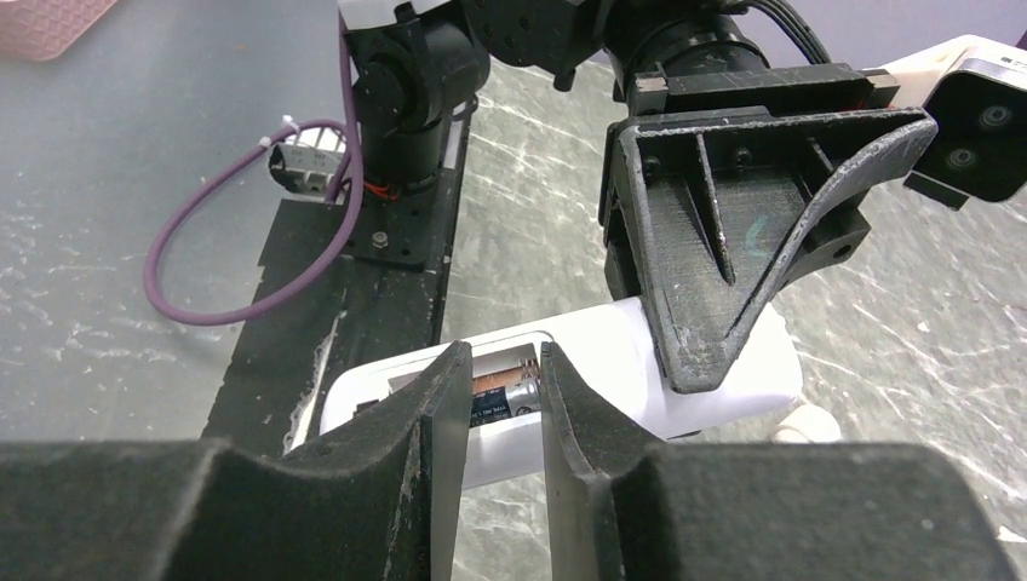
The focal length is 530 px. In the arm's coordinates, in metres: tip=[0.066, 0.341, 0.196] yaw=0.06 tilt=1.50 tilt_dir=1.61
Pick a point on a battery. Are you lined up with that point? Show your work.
Battery: pixel (504, 400)
Spot straight below the gripper: (500, 361)
Offset right in the image ≈ 0.002 m
Offset up in the image ≈ -0.010 m
Image right, in the arm's axes = (cos(yaw), sin(yaw)) = (cos(0.06), sin(0.06)) = (0.998, 0.060)
Image up, in the arm's axes = (-sin(yaw), cos(yaw)) = (-0.060, 0.998)
Move = offset right × image right + offset up × image up = 0.002 × (0.998, 0.060) + (-0.010) × (-0.060, 0.998) = (0.003, -0.010) m
Target = tip + move = (0.066, 0.341) + (0.003, -0.010) = (0.069, 0.331) m
Distance to move = √(0.003² + (-0.010)²) = 0.010 m
Lined up (within 0.02 m)? 0.010 < 0.02, so yes
